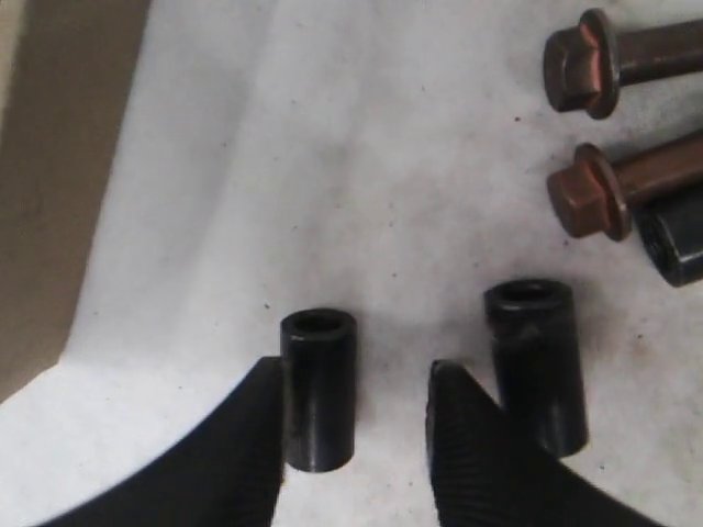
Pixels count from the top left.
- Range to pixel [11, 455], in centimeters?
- 16.4 centimeters
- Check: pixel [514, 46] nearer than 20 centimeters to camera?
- yes
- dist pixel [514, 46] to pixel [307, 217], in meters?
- 0.059 meters
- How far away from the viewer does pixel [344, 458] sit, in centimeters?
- 12.7 centimeters
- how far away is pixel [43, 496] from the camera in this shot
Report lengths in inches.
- 6.5 inches
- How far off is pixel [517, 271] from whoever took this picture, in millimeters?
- 123 millimeters
